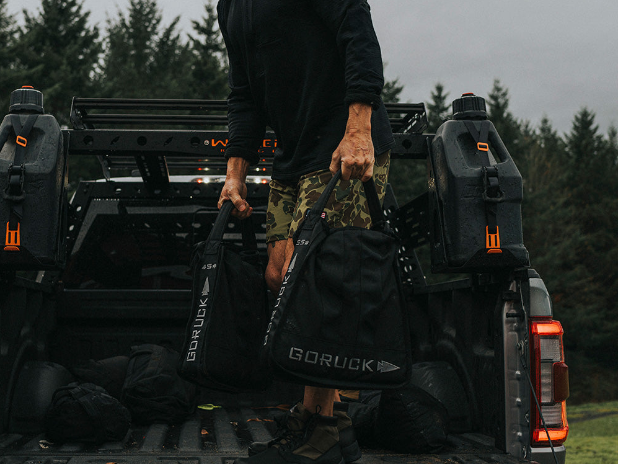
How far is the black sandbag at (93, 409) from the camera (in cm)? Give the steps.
Edges: (46, 416), (130, 416)
Actual span ≈ 35.3 cm
Apparent span = 130 - 46 = 84 px
Focal length ≈ 760 px
Distance from the camera = focal length * actual span / apparent span = 760 * 35.3 / 84 = 319.4 cm
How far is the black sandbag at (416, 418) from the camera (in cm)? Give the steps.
Edges: (375, 421), (448, 421)
Actual span ≈ 29.0 cm
Apparent span = 448 - 375 = 73 px
Distance from the camera = focal length * actual span / apparent span = 760 * 29.0 / 73 = 301.9 cm
